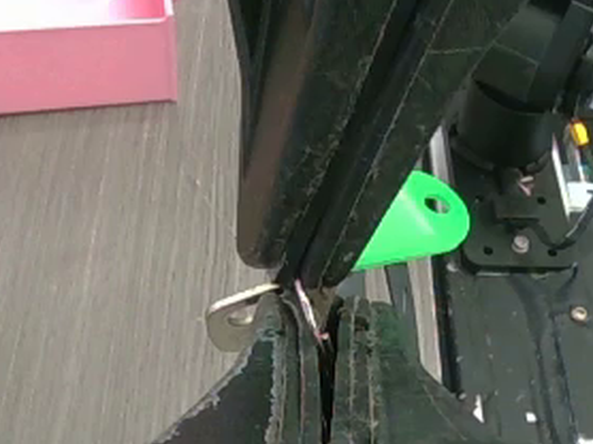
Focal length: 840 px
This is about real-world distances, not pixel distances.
Work out how far the spot at (82, 84) is from the spot at (427, 124).
The distance is about 46.8 centimetres.

Please compare the spot at (427, 124) and the spot at (82, 84) and say which is nearer to the camera.
The spot at (427, 124).

Quick one: depth of the spot at (107, 169)?
Approximately 53.2 centimetres.

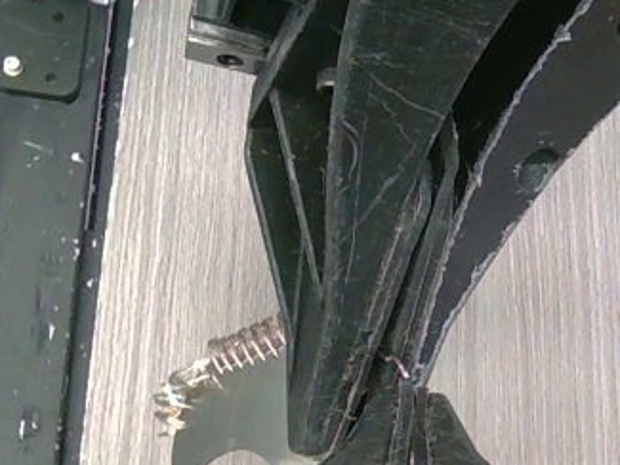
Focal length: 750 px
Work out how far the spot at (479, 121) is from the spot at (374, 71).
The distance is about 2.4 centimetres.

Please compare the spot at (493, 237) and the spot at (0, 462) and say which is nearer to the camera.
The spot at (493, 237).

Quick one: depth of the spot at (374, 71)?
Approximately 11.6 centimetres.

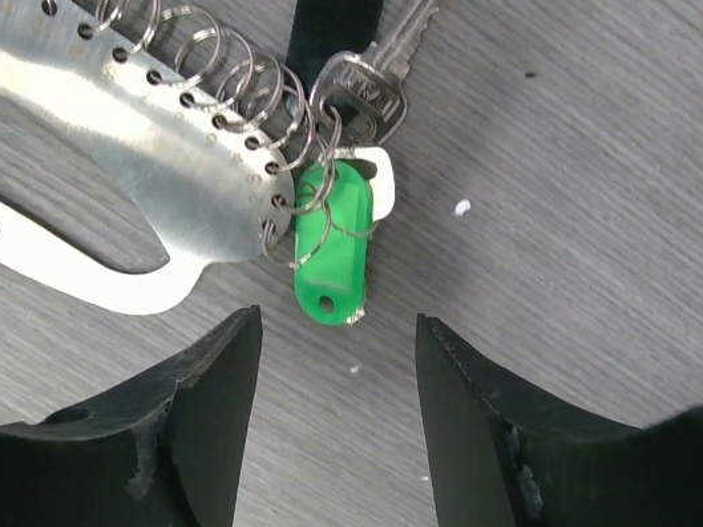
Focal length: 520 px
Work out how far the spot at (145, 219) is from the spot at (303, 384).
The distance is about 7.3 centimetres.

Please compare the spot at (366, 250) and the spot at (60, 372) and say which is nearer to the camera.
The spot at (366, 250).

Quick one: depth of the spot at (303, 384)?
Approximately 17.2 centimetres.

